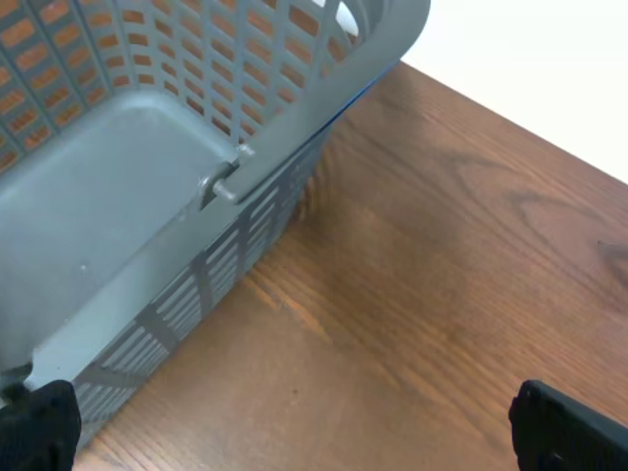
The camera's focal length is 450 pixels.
> Compute the lateral displacement of the grey basket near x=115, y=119 from the center of the fingertips. Answer in inches.
For the grey basket: 7.2 inches left.
> What is the forward (approach-axis) distance from the jaw tips to the grey basket? Answer in inches.
The grey basket is 15.8 inches ahead.
